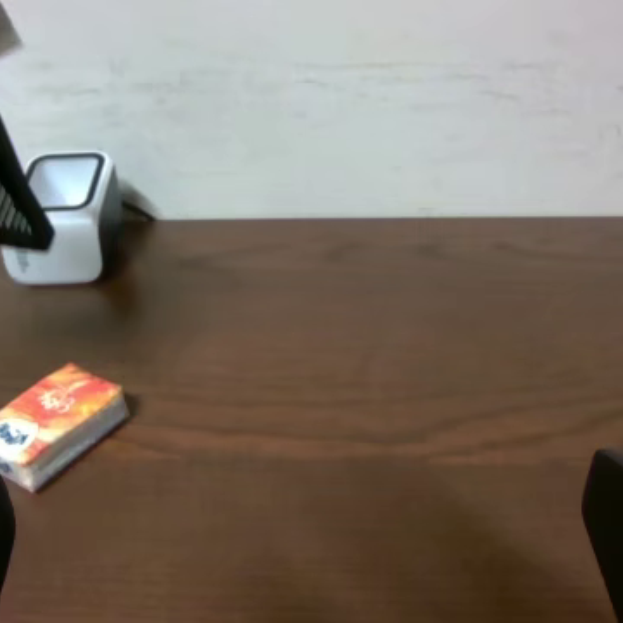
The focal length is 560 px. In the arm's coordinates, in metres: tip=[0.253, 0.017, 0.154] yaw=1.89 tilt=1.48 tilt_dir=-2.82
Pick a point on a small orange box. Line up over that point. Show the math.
Small orange box: at (66, 412)
Spot straight below the gripper: below the image
Offset right in the image ≈ -0.130 m
Offset up in the image ≈ 0.180 m
Image right, in the arm's axes = (cos(yaw), sin(yaw)) = (cos(1.89), sin(1.89)) = (-0.314, 0.949)
Image up, in the arm's axes = (-sin(yaw), cos(yaw)) = (-0.949, -0.314)
Move = offset right × image right + offset up × image up = -0.130 × (-0.314, 0.949) + 0.180 × (-0.949, -0.314) = (-0.130, -0.180) m
Target = tip + move = (0.253, 0.017) + (-0.130, -0.180) = (0.123, -0.163) m
Distance to move = √((-0.130)² + (-0.180)²) = 0.222 m
Lined up already (within 0.02 m)? 0.222 ≥ 0.02, so no
